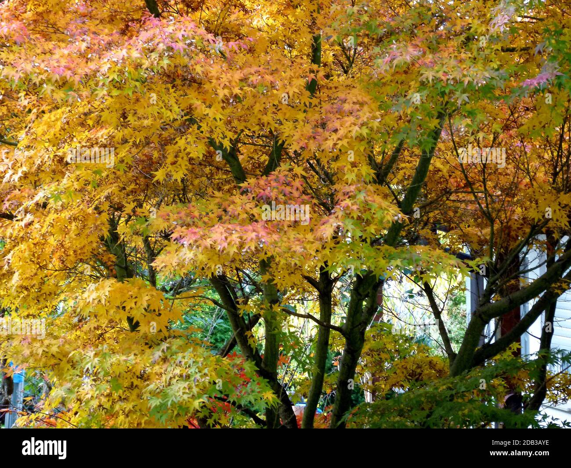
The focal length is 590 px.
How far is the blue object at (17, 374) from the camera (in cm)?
1051.6
